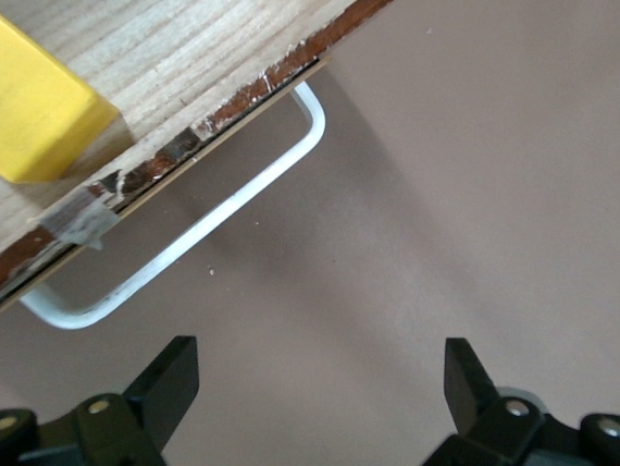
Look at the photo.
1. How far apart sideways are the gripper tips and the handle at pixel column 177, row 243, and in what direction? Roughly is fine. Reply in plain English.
Taken left-right from the claw, the handle at pixel column 177, row 243 is located 8cm left.
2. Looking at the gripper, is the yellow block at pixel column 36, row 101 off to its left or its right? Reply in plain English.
Aligning the TCP with the yellow block at pixel column 36, row 101 requires a shift to the left.
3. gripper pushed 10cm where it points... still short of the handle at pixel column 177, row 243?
Nope.
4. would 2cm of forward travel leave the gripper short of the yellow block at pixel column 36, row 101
Nope.
